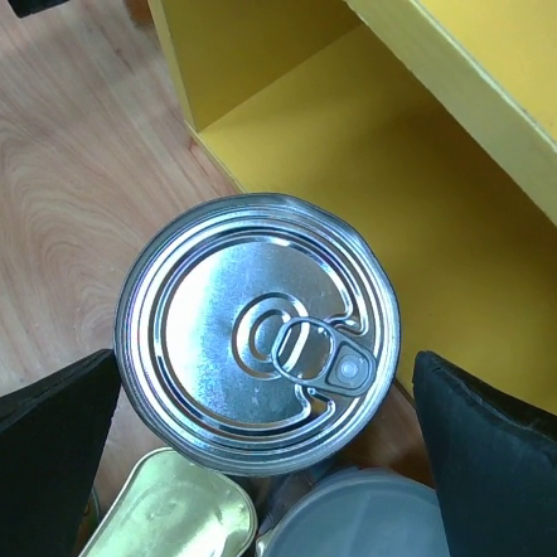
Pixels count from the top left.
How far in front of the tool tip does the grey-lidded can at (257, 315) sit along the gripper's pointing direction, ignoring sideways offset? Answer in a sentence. Looking down the gripper's axis, the fingertips are behind the grey-lidded can at (257, 315) by 0.7 cm.
